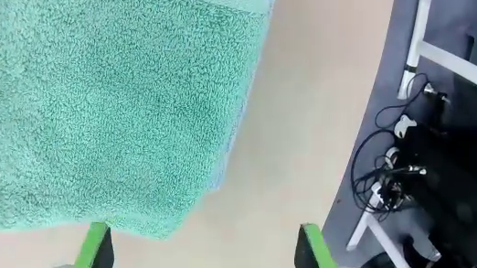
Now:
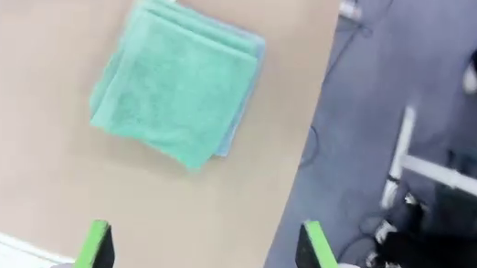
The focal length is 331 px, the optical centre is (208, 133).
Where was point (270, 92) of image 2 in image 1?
[295, 56]
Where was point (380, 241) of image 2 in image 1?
[399, 136]
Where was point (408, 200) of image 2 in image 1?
[427, 90]
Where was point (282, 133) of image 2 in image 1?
[321, 126]
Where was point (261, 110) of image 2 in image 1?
[280, 93]
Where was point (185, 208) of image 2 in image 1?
[167, 261]
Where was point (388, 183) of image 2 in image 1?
[405, 74]
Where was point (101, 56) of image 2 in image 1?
out of view
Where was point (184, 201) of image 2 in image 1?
[162, 254]
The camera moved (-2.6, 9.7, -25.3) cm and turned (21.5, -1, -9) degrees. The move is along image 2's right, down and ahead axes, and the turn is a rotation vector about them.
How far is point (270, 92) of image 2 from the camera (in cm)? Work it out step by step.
In image 1: (295, 56)
Lens distortion: small
Corrected for the turn = (295, 56) rotated by (-21.5, 1, 9) degrees = (302, 196)
Parallax in y = 196 - 92 = 104 px
Pixels from centre = 196 - 133 = 63 px
Depth = (focal length * move down - pixels from centre * move ahead) / parallax = (331 * 9.7 - 63 * (-25.3)) / 104 = (3210.7 - (-1593.9)) / 104 = 4804.6 / 104 = 46.2 cm
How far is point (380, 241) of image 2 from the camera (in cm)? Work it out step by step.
In image 1: (399, 136)
Lens distortion: too large to triangulate
Depth by eye: about 145.4 cm
